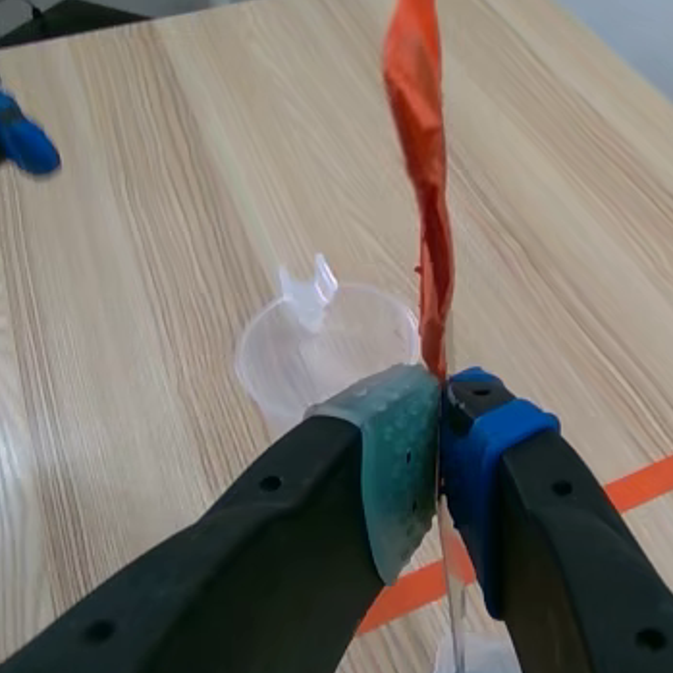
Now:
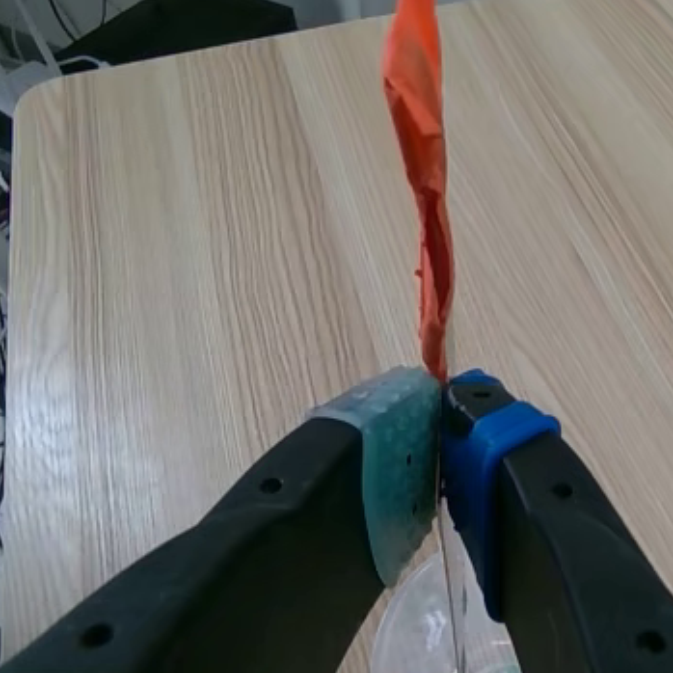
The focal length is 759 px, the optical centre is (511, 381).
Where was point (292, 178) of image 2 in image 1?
[174, 123]
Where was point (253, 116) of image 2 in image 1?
[139, 81]
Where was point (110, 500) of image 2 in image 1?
[42, 344]
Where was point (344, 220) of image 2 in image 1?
[218, 150]
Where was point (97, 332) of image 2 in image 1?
[20, 237]
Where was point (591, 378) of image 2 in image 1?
[411, 240]
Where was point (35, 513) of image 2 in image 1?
out of view
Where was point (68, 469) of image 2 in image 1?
[5, 328]
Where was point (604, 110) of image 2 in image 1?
hidden
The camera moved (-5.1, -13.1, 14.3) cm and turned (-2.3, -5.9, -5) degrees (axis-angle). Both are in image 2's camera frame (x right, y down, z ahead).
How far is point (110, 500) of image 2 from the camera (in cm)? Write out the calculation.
Match in image 1: (42, 344)
Lens distortion: too large to triangulate
Estimated depth ~ 38.4 cm
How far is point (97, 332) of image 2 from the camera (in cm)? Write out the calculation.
Match in image 1: (20, 237)
Lens distortion: too large to triangulate
Estimated depth ~ 44.6 cm
